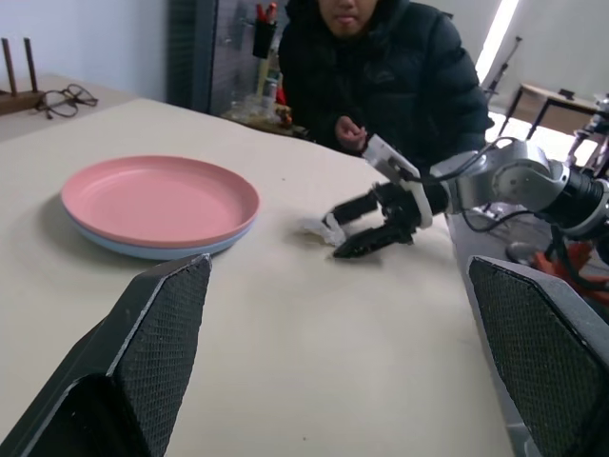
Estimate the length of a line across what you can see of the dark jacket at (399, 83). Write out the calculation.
Actual size ≈ 50.0 cm
Opposite edges: (284, 83), (478, 83)
Size in the image = 478 − 284 = 194 px
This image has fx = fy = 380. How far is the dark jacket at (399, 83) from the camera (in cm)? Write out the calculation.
Distance from the camera = focal length × actual size / size in the image = 380 × 50.0 / 194 = 97.9 cm
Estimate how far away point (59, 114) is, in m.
0.587
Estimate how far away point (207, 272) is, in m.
0.106
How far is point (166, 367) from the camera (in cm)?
7.3
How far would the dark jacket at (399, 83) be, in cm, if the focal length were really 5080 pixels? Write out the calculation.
Distance from the camera = focal length × actual size / size in the image = 5080 × 50.0 / 194 = 1309.3 cm
